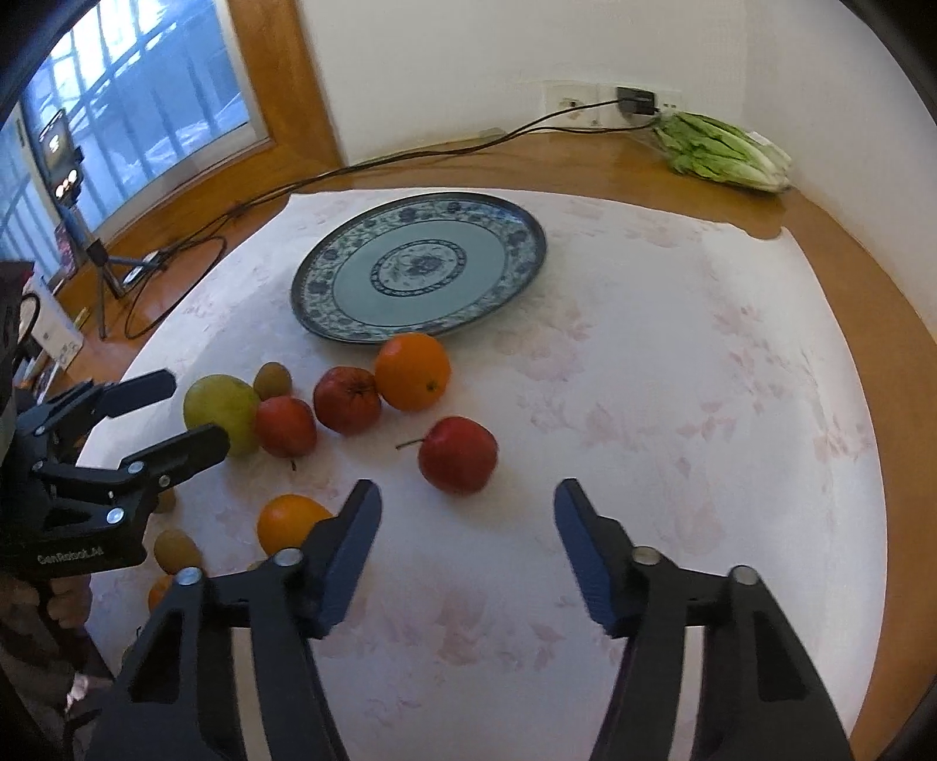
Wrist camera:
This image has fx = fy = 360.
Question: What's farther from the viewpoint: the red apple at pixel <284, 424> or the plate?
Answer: The plate.

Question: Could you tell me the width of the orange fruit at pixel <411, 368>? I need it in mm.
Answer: 34 millimetres.

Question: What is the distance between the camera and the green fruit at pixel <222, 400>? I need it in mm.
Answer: 150 millimetres.

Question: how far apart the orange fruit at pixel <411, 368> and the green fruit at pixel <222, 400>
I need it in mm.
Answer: 99 millimetres.

